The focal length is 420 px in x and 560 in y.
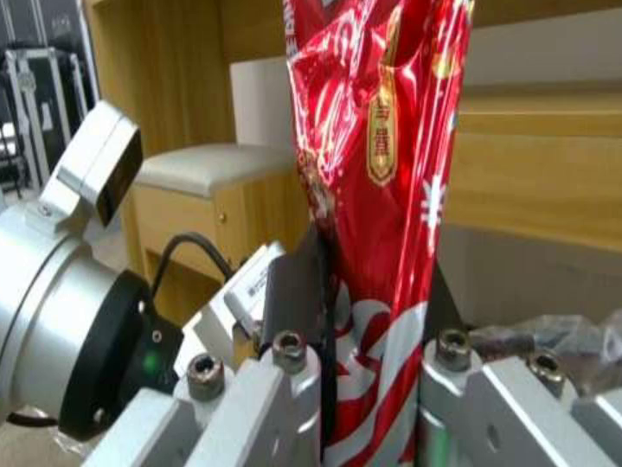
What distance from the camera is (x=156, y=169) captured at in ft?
2.826

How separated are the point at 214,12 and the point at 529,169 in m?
1.054

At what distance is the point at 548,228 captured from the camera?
0.382 meters

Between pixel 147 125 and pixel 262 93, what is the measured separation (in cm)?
37.6

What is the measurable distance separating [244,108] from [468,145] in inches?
42.58

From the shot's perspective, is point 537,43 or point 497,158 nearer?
point 497,158

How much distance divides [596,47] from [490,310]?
45.2 centimetres

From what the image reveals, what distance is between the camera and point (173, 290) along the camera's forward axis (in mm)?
1026

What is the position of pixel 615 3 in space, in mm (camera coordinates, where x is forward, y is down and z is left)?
(676, -272, -479)

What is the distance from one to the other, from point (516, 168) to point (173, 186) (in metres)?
0.618

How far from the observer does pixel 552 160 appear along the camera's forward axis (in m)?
0.372

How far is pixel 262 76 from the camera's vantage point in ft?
4.325

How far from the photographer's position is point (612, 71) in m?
0.729

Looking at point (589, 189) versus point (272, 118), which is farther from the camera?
point (272, 118)

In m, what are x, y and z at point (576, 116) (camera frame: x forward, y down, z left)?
(0.354, -0.073, -0.220)

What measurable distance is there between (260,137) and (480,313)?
77.4 cm

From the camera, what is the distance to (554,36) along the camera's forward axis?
0.789 meters

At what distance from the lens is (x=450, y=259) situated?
1010 mm

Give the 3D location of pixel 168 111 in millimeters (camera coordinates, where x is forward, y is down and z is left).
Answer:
(1149, -248, 388)

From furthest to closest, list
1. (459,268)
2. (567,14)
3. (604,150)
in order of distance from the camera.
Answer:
(459,268) > (567,14) > (604,150)

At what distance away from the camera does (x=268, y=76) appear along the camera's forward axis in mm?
1285

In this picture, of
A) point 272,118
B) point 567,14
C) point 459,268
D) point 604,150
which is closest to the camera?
point 604,150

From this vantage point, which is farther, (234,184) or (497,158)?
(234,184)
